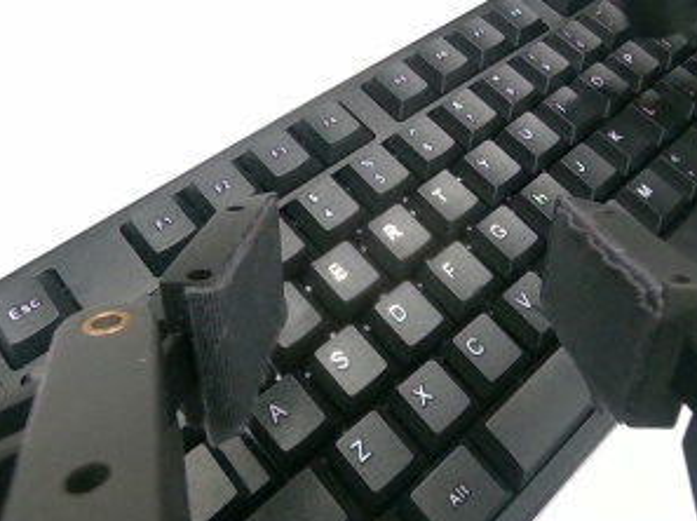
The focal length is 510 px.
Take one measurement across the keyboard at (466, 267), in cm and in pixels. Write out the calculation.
Actual span ~ 12.9 cm
Edge pixels: (357, 78), (578, 460)
Span in pixels = sqrt((578 - 357)**2 + (460 - 78)**2) = 441 px
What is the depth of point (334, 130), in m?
0.151
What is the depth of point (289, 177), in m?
0.144
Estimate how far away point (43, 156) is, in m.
0.163
